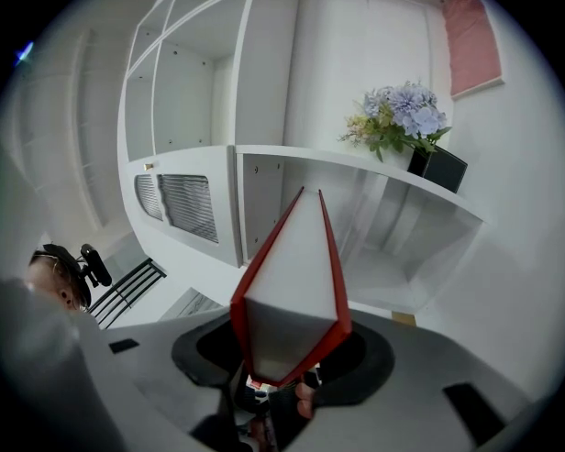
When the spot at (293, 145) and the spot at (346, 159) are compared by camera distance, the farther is the spot at (293, 145).
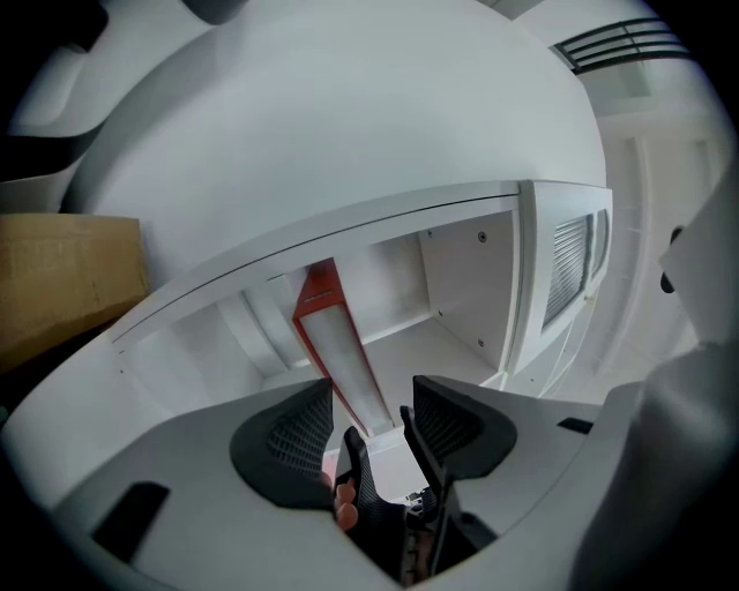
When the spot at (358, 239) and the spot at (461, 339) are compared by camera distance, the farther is the spot at (461, 339).
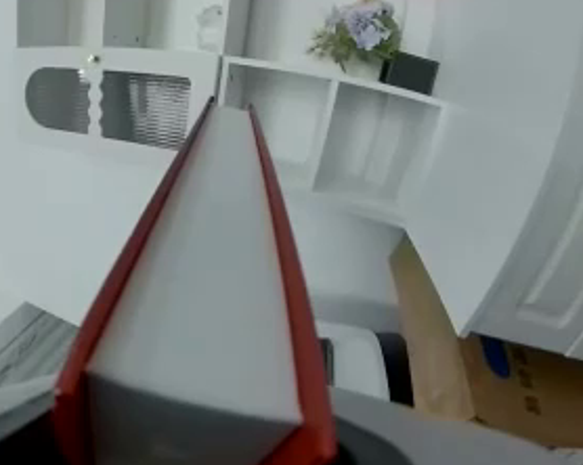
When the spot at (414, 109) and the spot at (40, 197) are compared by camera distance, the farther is the spot at (40, 197).
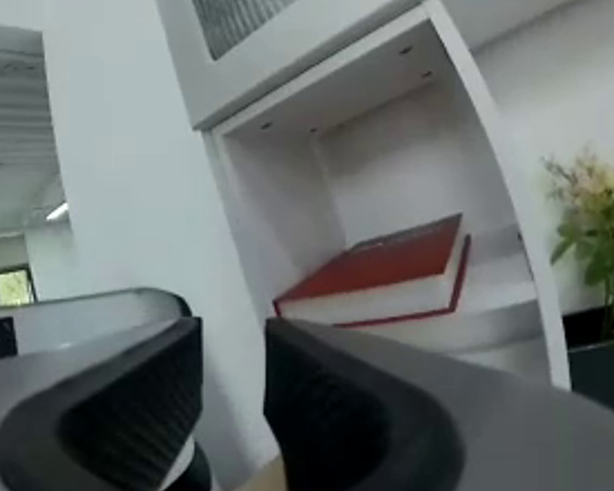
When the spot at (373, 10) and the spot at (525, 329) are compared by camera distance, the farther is the spot at (525, 329).
